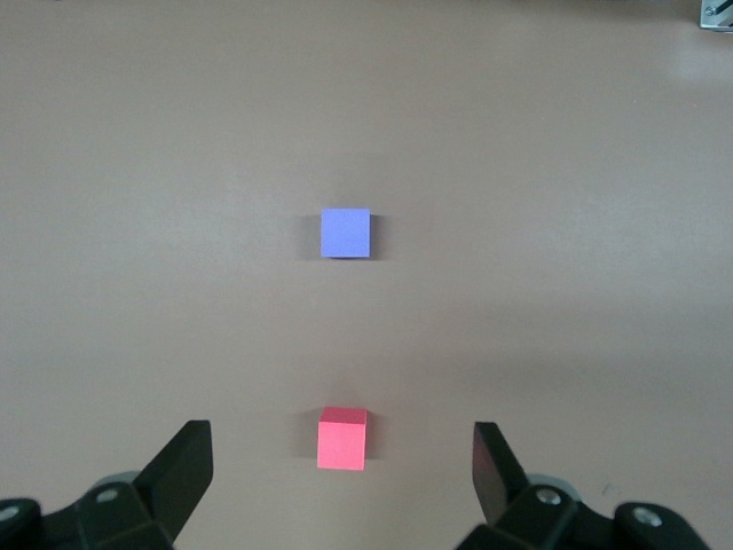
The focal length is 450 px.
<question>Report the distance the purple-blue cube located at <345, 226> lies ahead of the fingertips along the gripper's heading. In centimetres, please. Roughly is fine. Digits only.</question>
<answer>40</answer>
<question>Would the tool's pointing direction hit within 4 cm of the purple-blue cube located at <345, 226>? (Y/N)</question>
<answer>N</answer>
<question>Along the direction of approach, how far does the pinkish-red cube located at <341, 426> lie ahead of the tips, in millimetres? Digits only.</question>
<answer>392</answer>
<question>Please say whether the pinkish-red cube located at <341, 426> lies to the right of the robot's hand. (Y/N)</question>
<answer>N</answer>
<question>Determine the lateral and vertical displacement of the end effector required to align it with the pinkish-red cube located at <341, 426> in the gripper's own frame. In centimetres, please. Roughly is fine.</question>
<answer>left 3 and down 16</answer>
